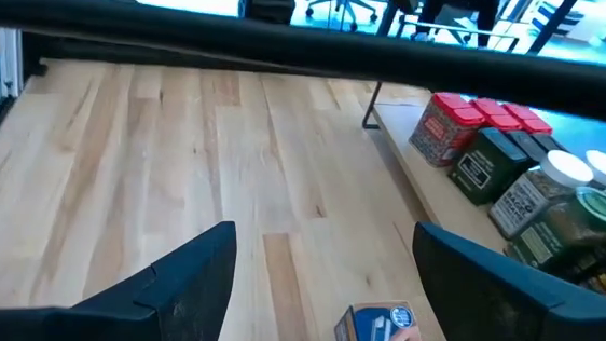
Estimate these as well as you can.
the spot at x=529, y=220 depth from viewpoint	38 centimeters
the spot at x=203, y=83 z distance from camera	60 centimeters
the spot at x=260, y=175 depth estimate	47 centimeters
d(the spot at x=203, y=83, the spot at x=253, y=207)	28 centimeters
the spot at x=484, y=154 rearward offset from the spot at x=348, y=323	11 centimeters
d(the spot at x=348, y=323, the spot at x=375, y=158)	30 centimeters
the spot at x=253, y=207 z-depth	43 centimeters
